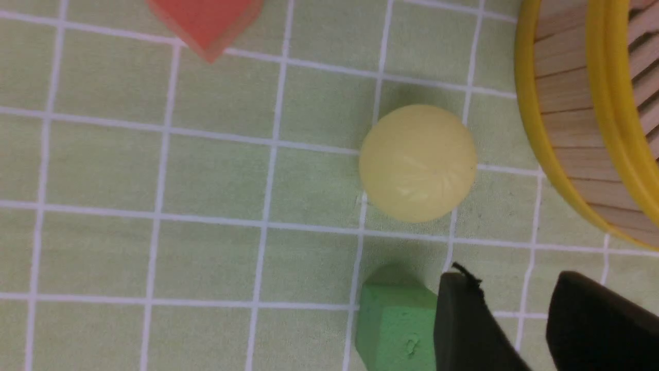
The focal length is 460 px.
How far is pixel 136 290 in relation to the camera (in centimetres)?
21.4

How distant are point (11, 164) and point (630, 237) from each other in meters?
0.300

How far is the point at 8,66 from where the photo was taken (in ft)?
0.645

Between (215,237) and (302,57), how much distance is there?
9.4cm

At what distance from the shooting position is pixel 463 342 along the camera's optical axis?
8.6cm

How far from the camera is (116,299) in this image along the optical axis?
0.212 m

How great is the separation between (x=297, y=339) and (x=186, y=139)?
0.111m

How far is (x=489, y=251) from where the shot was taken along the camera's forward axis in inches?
9.78

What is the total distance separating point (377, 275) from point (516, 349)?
0.301ft

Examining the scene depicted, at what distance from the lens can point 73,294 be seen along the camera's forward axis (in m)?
0.209

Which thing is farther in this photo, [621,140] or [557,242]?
[557,242]

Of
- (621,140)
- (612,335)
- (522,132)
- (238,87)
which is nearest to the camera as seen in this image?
(612,335)

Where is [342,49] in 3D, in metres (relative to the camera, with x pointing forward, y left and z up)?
(0.225, -0.005, 0.069)

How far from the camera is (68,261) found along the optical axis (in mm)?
207

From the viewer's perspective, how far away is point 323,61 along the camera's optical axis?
0.224 m

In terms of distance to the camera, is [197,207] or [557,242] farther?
[557,242]

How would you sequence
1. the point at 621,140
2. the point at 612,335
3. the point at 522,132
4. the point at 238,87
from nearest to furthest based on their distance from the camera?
the point at 612,335
the point at 621,140
the point at 238,87
the point at 522,132

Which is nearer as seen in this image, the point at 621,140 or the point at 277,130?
the point at 621,140

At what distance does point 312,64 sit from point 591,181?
0.145m

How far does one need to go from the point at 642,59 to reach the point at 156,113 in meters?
0.232

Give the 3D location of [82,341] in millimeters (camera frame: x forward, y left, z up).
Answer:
(211, 113, -68)

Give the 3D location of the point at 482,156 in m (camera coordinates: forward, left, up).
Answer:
(0.243, -0.078, 0.018)

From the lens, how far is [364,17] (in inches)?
8.92
